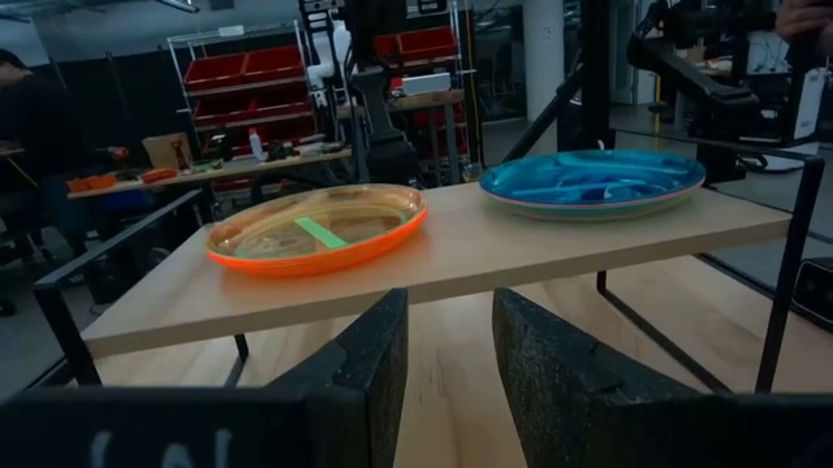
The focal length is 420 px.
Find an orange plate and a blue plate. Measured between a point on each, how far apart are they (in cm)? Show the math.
Orange plate: at (319, 230), depth ~ 31.3 cm
Blue plate: at (592, 181), depth ~ 33.6 cm
Offset in the image plane ~ 21.6 cm
Depth offset = 33.6 - 31.3 = 2.3 cm
Distance = sqrt(offset in the image plane**2 + depth offset**2) = sqrt(21.6**2 + 2.3**2) = 21.7 cm
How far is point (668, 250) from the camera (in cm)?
23.3
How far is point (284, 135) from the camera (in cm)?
366.6
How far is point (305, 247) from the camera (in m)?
0.286
